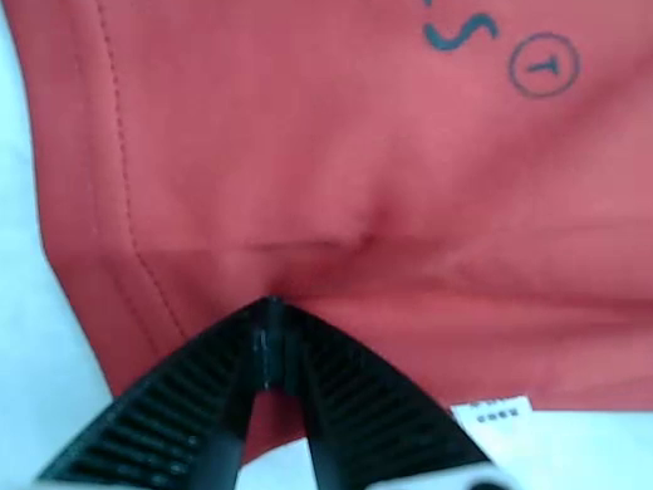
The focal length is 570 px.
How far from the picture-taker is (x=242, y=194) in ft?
0.385

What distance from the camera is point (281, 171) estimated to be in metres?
0.117

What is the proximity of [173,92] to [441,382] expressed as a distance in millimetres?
83

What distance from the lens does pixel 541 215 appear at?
116 millimetres

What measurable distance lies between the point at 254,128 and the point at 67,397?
7.7 cm

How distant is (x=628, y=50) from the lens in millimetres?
112

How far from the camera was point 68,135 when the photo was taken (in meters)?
0.116

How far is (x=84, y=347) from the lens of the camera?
0.130 metres

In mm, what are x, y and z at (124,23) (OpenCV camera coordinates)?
(-40, -44, 111)

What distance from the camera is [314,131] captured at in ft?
0.378

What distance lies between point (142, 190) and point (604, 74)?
0.096 metres

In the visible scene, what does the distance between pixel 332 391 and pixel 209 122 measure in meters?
0.059

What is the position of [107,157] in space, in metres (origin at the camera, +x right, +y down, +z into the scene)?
(-0.045, -0.018, 0.116)

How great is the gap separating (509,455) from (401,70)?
0.086m

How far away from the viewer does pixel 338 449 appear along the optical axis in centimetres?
8.7

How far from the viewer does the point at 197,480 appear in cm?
8.2

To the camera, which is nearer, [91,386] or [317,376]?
[317,376]

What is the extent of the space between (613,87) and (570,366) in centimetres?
5.7

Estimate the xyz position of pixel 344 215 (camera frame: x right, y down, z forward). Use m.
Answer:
(0.004, -0.006, 0.118)
